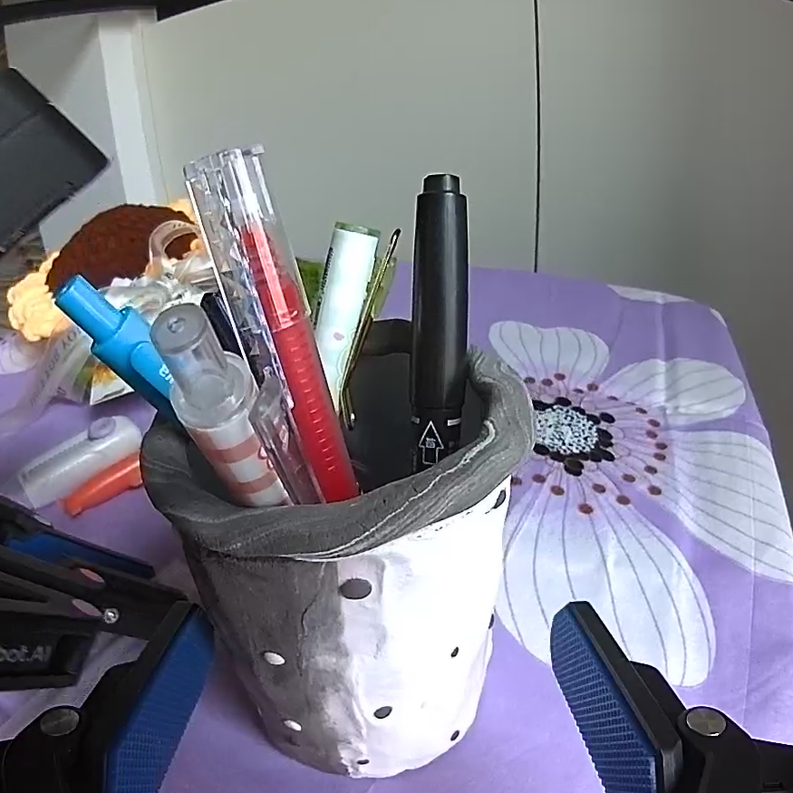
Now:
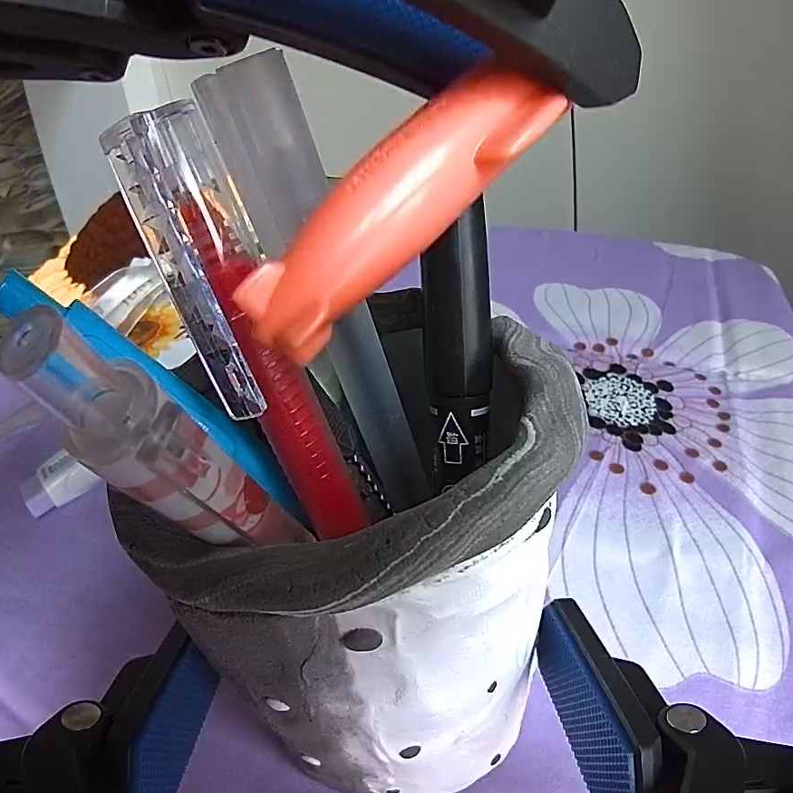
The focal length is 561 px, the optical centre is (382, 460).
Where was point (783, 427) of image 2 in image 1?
[718, 456]
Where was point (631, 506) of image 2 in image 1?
[569, 523]
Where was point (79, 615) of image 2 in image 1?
hidden
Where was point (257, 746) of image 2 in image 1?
[231, 722]
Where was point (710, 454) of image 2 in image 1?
[646, 479]
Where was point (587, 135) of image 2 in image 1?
[551, 172]
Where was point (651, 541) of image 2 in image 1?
[587, 555]
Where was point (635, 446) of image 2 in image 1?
[576, 471]
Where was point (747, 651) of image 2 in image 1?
[675, 652]
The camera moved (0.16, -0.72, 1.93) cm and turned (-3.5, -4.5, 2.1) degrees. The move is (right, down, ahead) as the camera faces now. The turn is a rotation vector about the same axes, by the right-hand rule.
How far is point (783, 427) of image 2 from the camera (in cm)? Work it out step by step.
In image 1: (718, 456)
Lens distortion: too large to triangulate
Depth by eye ≈ 19.5 cm
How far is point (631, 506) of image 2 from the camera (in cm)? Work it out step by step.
In image 1: (569, 523)
Lens distortion: too large to triangulate
Depth by eye ≈ 18.2 cm
